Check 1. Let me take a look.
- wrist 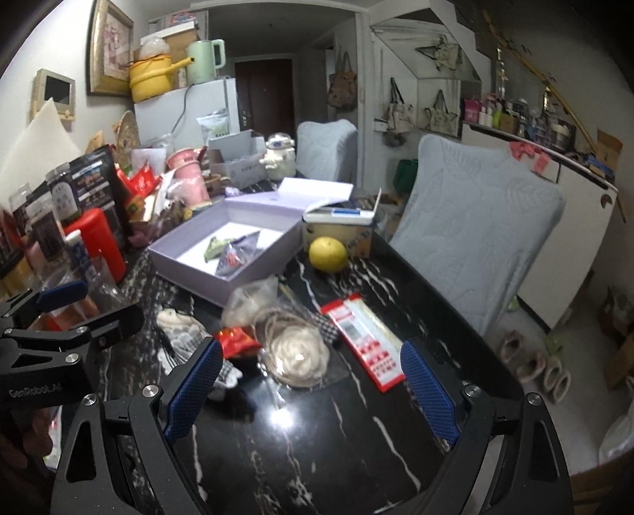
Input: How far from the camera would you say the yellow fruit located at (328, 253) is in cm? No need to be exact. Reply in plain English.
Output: Approximately 35 cm.
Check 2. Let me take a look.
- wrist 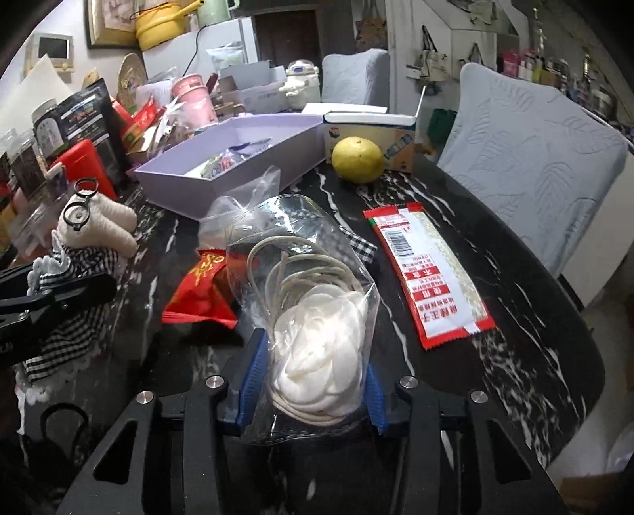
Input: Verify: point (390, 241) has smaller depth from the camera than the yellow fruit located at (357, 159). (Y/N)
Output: Y
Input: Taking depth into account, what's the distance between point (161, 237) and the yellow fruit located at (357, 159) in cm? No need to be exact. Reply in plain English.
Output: Somewhere around 23 cm.
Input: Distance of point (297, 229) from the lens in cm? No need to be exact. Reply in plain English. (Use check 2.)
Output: Estimated at 13 cm.
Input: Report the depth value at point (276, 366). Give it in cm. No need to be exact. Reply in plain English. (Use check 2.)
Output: Roughly 10 cm from the viewpoint.
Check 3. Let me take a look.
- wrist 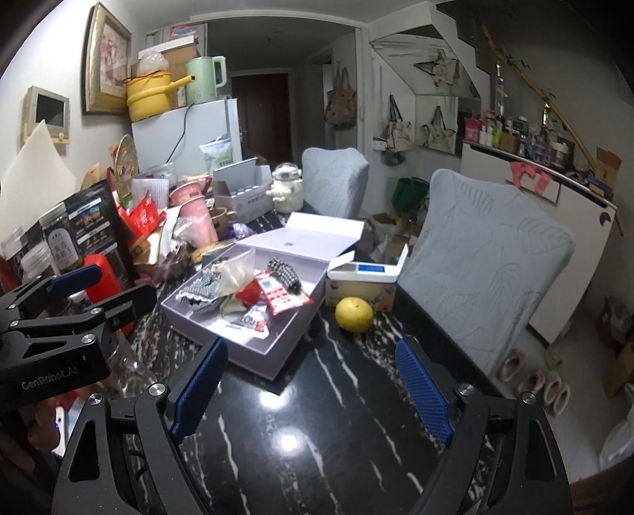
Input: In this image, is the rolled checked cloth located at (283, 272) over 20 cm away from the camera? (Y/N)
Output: Y
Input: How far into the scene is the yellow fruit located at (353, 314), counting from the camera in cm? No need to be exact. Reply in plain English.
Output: 34 cm.
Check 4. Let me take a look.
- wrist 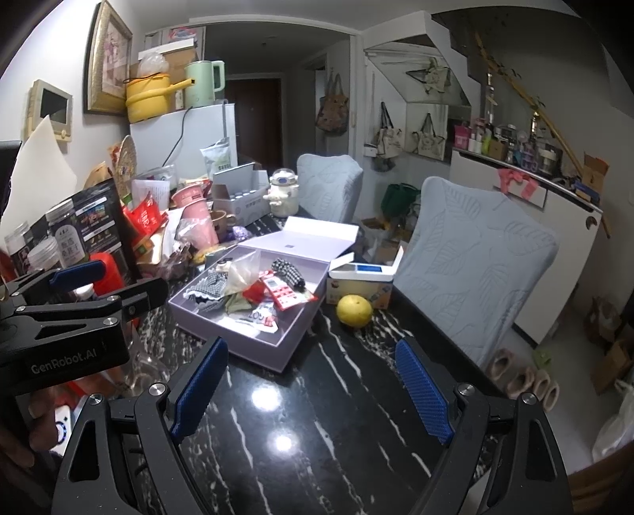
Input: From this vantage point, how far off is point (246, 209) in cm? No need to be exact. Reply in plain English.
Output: Around 75 cm.
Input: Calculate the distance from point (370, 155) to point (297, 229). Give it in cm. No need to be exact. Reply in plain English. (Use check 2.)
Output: Around 15 cm.
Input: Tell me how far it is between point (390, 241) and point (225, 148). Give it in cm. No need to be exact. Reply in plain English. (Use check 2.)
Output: 38 cm or so.
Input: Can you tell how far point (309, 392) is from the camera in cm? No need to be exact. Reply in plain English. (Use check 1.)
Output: Depth: 23 cm.
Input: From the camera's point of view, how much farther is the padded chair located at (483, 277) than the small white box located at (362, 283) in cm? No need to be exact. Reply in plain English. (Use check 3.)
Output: The padded chair located at (483, 277) is 10 cm farther back.
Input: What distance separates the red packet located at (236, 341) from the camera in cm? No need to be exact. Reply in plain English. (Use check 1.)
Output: Its depth is about 24 cm.
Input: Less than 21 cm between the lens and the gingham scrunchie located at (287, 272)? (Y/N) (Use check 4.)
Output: N
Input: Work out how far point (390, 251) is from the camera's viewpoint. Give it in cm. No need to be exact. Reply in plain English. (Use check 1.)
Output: It's 43 cm away.
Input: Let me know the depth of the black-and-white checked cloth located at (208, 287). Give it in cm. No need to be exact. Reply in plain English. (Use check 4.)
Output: That's 41 cm.
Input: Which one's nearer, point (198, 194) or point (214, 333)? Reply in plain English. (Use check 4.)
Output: Point (214, 333) is closer to the camera.
